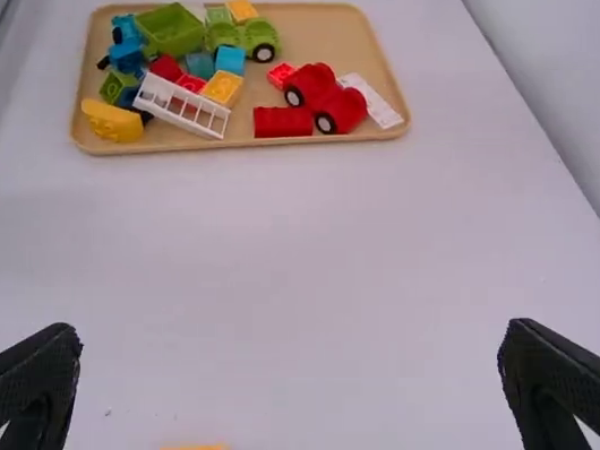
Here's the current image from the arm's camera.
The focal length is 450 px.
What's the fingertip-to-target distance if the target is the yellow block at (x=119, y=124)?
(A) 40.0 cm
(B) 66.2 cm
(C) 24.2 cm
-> (A) 40.0 cm
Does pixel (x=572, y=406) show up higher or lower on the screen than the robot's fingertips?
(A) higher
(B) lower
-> (B) lower
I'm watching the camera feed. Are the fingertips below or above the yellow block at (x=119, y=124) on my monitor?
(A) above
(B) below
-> (B) below
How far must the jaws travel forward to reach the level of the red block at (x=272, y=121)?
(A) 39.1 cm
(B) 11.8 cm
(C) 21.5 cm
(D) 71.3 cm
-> (A) 39.1 cm
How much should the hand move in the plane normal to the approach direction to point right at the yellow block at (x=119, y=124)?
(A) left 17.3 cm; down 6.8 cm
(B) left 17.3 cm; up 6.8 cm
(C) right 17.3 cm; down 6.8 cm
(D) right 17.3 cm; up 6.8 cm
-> (A) left 17.3 cm; down 6.8 cm
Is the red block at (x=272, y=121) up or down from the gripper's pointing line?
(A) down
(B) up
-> (A) down
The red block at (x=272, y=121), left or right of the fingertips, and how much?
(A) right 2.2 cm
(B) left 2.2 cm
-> (B) left 2.2 cm
